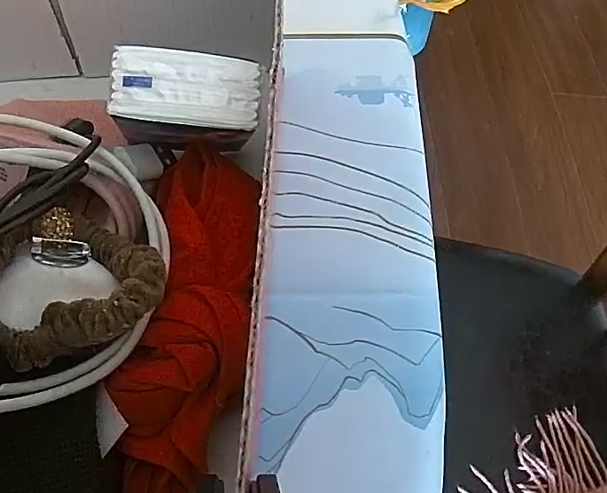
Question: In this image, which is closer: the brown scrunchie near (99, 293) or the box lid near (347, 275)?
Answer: the brown scrunchie

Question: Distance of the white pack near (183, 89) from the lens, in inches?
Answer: 8.8 in

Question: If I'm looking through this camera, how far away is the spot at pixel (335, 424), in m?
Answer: 0.248 m

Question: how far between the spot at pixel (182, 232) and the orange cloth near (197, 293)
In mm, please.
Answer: 25 mm

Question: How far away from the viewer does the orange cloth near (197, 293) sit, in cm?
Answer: 22.0 cm

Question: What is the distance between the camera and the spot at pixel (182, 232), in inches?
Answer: 9.1 in

